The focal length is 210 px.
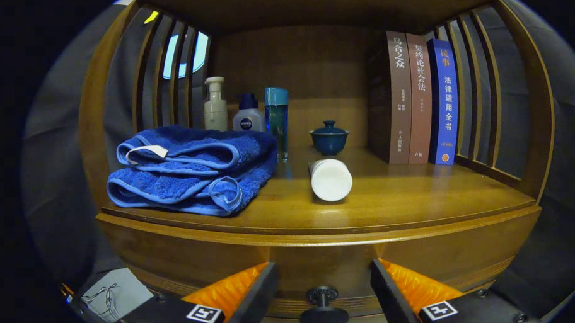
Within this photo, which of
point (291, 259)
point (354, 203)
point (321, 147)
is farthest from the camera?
point (321, 147)

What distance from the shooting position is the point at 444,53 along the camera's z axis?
0.753 ft

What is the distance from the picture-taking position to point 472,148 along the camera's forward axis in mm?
241

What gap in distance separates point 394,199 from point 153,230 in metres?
0.22

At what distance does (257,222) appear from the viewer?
0.493ft

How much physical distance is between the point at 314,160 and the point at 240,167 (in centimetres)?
17.1

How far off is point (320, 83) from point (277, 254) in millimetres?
429

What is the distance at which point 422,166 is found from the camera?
273 mm

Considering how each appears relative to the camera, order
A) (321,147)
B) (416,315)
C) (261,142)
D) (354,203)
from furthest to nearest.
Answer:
1. (321,147)
2. (261,142)
3. (354,203)
4. (416,315)

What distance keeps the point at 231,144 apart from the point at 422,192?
199mm

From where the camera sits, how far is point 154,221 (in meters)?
0.16

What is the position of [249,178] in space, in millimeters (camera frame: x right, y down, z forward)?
(-37, 18, 200)

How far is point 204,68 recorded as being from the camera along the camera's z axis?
438 millimetres

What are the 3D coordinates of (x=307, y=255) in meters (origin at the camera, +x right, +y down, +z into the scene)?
(0.011, 0.071, 0.123)

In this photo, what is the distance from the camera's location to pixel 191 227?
0.15m

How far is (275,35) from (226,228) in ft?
1.65

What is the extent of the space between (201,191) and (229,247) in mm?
64

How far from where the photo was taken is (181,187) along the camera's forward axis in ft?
0.53

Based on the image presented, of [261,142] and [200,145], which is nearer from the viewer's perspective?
[200,145]

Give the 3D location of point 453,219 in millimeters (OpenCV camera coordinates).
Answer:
(134, 52, 122)

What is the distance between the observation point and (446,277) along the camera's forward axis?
0.369ft

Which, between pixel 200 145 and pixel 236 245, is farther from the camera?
pixel 200 145

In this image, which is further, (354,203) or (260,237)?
(354,203)
